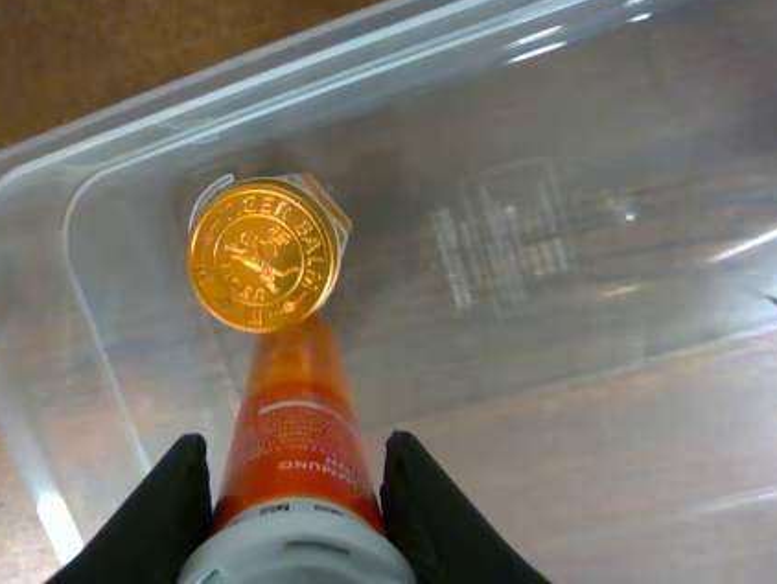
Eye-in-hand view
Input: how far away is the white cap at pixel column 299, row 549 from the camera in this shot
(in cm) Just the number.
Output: 6.7
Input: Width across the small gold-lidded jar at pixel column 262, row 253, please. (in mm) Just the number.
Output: 42
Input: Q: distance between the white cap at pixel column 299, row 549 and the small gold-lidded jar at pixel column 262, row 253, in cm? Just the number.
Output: 9.7
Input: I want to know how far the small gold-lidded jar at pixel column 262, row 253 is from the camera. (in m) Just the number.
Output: 0.158
